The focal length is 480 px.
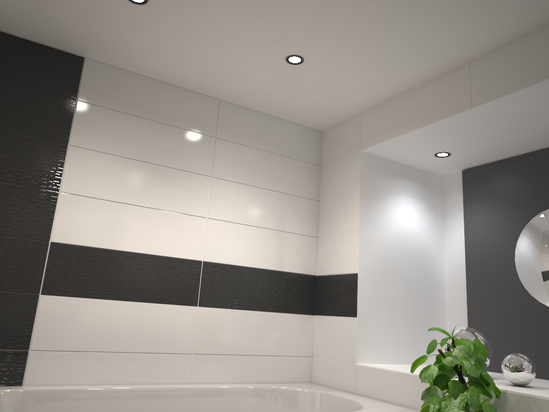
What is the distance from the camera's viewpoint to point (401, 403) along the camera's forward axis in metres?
2.58

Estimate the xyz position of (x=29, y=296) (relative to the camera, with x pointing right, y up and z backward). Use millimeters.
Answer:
(-1275, -555, -2476)

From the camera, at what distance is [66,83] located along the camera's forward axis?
109 inches

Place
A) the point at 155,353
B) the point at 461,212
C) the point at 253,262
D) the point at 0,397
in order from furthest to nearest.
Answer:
1. the point at 461,212
2. the point at 253,262
3. the point at 155,353
4. the point at 0,397

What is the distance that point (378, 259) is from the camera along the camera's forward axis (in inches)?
126

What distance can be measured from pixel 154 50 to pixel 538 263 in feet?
8.56

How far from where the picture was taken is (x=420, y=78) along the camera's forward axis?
9.32 feet

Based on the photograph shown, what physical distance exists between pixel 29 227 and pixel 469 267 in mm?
2807

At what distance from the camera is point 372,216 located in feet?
10.6

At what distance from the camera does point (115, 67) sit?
2.95 meters

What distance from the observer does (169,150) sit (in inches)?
120

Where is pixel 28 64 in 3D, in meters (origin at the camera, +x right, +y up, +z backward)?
(-1.39, 0.71, -2.69)

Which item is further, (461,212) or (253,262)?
(461,212)

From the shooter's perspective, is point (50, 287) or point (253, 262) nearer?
point (50, 287)

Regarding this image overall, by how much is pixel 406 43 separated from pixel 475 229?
1523 millimetres

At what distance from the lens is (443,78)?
2.78 m

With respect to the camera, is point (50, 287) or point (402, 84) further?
point (402, 84)

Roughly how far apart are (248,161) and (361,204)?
32.8 inches

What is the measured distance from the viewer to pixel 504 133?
9.36 feet

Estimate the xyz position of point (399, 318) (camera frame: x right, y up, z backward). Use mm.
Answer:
(843, -865, -3200)

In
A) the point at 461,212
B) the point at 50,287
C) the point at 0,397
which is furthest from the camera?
the point at 461,212

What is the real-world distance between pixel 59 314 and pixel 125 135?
3.58 ft

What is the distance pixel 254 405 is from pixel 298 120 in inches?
77.8
